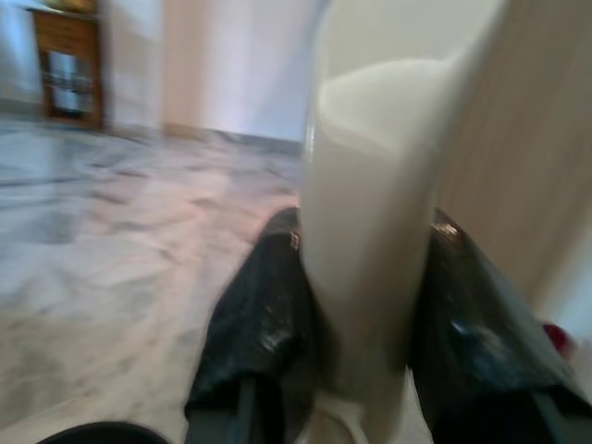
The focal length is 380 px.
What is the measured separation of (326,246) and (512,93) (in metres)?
0.902

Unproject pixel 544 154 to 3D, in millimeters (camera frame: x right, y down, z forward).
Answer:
(552, -135, 837)

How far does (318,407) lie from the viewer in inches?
2.65

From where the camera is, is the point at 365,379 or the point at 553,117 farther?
the point at 553,117

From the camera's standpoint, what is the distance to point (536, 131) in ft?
2.691

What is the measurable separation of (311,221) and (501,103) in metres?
0.890

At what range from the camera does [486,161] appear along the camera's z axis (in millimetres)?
837

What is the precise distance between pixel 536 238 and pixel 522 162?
214 millimetres

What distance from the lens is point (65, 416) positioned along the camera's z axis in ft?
2.686

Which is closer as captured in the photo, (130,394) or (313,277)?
(313,277)

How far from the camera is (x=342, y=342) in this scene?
63 mm

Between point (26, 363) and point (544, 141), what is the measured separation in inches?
51.63

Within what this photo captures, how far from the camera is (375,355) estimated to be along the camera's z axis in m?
0.065

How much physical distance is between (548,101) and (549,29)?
0.463 ft

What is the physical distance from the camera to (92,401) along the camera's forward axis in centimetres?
85.4

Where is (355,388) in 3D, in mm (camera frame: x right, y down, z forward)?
(11, 31, 67)

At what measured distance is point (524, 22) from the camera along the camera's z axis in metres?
0.764

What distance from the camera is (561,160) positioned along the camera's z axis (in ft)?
2.768

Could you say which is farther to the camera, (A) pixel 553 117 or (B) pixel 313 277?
(A) pixel 553 117

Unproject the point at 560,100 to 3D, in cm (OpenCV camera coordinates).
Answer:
(56.1, -24.3, 80.2)
